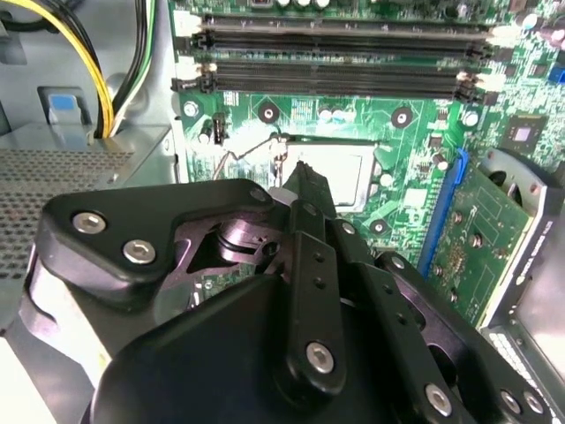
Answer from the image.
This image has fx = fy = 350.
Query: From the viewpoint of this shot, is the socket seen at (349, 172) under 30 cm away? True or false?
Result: true
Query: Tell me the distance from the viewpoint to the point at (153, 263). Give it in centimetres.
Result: 7.1 cm
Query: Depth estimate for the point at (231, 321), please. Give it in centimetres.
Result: 7.2 cm
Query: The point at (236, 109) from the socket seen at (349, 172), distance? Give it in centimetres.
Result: 7.5 cm
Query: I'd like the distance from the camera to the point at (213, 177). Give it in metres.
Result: 0.218 m
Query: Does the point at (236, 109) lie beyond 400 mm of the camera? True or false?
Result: false
